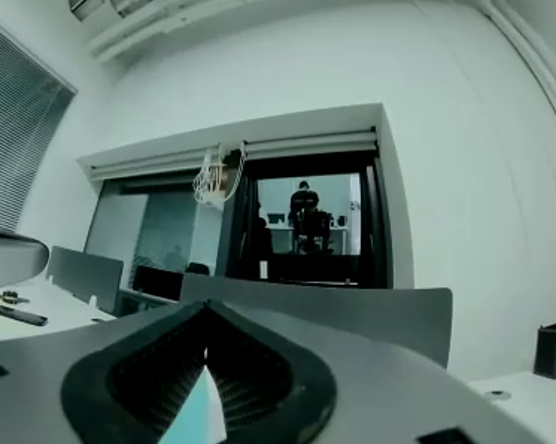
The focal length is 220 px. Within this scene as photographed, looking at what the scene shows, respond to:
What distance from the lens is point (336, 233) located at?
133.0 centimetres

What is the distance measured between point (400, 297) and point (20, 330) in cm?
98.1

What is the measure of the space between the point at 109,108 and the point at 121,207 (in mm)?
938

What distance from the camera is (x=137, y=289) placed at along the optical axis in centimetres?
159.6

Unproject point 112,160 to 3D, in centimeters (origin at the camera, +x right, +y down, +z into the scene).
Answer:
(-123.0, -45.6, 135.0)

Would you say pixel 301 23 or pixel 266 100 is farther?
pixel 301 23

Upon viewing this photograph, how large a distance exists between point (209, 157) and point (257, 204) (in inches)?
16.97

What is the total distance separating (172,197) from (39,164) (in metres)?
1.10

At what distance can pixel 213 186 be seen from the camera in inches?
47.10

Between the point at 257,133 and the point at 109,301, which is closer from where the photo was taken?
the point at 109,301

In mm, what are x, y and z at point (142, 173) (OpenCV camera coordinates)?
(-929, -329, 1345)

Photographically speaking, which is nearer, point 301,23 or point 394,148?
point 394,148

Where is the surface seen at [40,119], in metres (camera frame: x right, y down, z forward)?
(-1.720, -0.743, 0.962)

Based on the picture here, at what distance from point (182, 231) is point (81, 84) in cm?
162.6

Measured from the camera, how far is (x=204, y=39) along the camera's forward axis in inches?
55.64

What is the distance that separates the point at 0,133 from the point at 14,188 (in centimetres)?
41.5

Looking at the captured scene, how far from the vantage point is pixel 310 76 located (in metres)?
1.07

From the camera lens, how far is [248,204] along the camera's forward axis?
4.441 ft

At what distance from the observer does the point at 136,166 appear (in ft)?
4.41

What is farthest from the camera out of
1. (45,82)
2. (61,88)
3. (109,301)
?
(61,88)

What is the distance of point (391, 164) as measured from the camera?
3.158 feet

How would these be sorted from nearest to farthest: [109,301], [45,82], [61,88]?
1. [109,301]
2. [45,82]
3. [61,88]

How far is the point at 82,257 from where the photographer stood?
890mm
